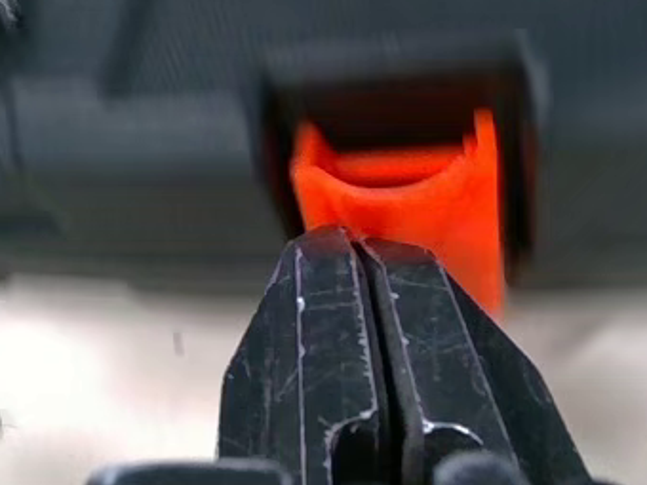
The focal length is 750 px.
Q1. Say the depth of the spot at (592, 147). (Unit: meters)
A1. The camera is 0.104 m from the spot at (592, 147).

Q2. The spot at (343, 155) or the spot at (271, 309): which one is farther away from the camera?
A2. The spot at (343, 155) is the more distant one.

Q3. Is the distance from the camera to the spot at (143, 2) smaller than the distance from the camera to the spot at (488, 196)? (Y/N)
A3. N

